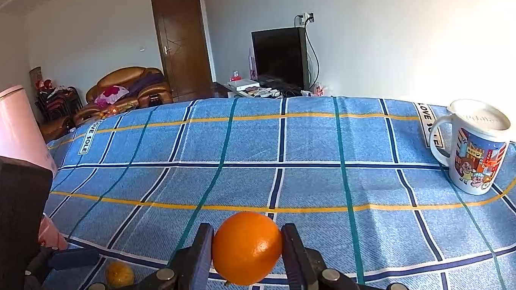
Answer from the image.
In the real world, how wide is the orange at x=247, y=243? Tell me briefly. The orange at x=247, y=243 is approximately 0.033 meters in width.
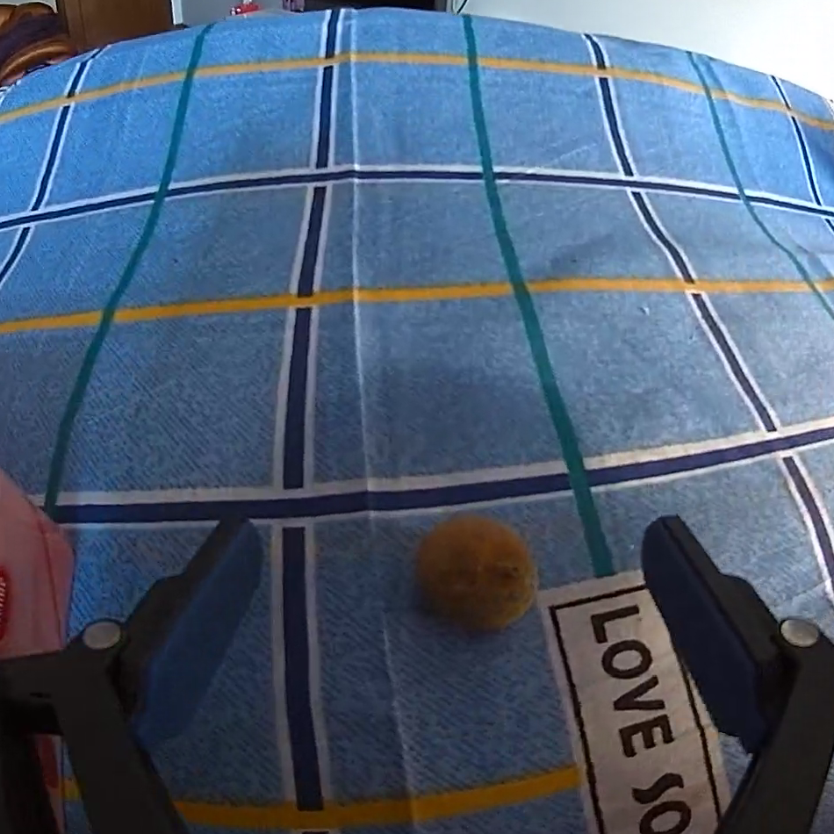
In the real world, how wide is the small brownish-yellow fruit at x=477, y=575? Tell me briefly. The small brownish-yellow fruit at x=477, y=575 is approximately 0.026 meters in width.
